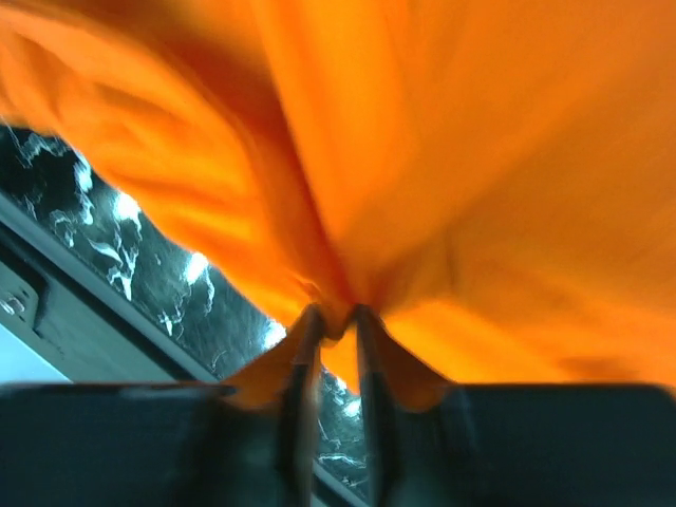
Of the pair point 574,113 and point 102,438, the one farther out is point 574,113.
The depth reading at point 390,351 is 98 millimeters.
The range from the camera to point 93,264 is 258 millimeters.
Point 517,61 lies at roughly 108 millimeters from the camera.
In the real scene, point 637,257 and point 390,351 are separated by 86 millimeters, point to point.
